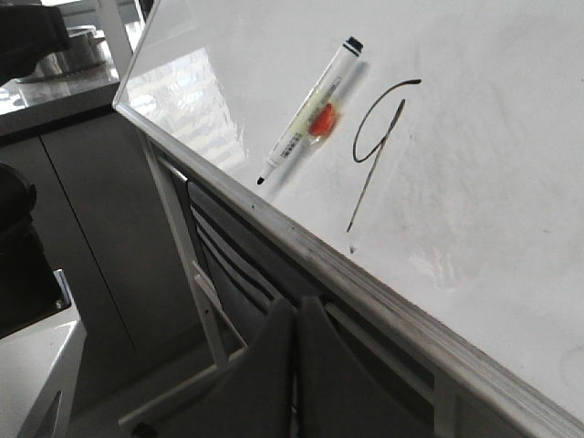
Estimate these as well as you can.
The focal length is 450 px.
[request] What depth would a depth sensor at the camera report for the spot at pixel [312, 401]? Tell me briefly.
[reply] Looks like 7.1 centimetres.
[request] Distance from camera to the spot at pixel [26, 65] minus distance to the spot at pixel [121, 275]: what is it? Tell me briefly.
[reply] About -88.9 centimetres.
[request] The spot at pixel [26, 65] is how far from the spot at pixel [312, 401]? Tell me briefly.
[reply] About 34.2 centimetres apart.
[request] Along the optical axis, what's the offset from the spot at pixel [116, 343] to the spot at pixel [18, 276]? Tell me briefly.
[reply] Something like -83.6 centimetres.
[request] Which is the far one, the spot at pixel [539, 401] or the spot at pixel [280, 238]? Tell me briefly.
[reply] the spot at pixel [280, 238]
